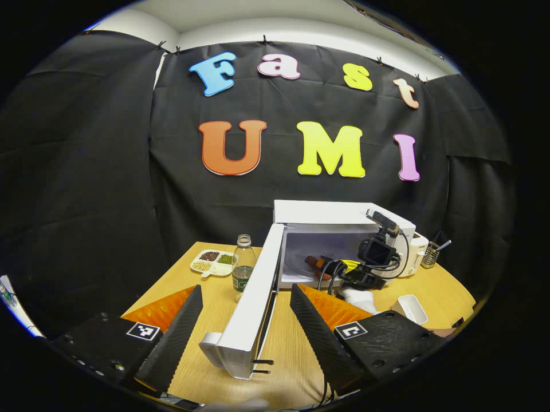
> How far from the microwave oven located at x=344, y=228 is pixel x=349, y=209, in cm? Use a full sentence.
Going straight from pixel x=349, y=209 to the microwave oven located at x=344, y=228 covers 16.0 cm.
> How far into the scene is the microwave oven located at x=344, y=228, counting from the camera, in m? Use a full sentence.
Along the camera's viewing axis, the microwave oven located at x=344, y=228 is 0.403 m out.
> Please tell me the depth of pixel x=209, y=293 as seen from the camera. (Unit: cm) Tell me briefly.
The camera is separated from pixel x=209, y=293 by 42.5 cm.
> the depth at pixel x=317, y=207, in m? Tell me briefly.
The camera sees pixel x=317, y=207 at a depth of 0.556 m.
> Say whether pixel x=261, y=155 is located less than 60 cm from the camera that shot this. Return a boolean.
False
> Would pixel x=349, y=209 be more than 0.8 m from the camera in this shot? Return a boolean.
False
